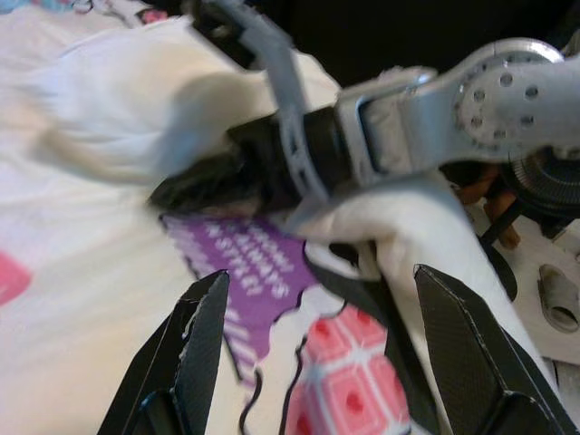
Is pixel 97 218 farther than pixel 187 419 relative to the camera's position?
Yes

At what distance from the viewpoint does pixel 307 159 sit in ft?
0.684

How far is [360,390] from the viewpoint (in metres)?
0.184

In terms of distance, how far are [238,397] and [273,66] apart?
0.163m

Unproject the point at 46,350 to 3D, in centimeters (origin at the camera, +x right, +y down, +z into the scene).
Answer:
(-10.7, 5.8, 16.1)

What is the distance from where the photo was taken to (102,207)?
238 millimetres

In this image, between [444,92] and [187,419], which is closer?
[187,419]

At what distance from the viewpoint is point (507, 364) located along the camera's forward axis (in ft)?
0.233

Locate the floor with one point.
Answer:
(524, 317)

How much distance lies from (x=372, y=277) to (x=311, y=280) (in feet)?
0.130

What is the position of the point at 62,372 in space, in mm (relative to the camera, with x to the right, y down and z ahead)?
(-97, 65, 156)

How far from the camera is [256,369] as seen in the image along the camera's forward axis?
177 mm

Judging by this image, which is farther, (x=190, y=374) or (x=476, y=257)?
(x=476, y=257)

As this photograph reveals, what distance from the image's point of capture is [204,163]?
24.2cm

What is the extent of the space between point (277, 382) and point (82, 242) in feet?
0.450

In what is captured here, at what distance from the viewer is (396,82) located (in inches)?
7.72

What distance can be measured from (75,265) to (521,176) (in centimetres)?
28.0

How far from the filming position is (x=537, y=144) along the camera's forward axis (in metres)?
0.184
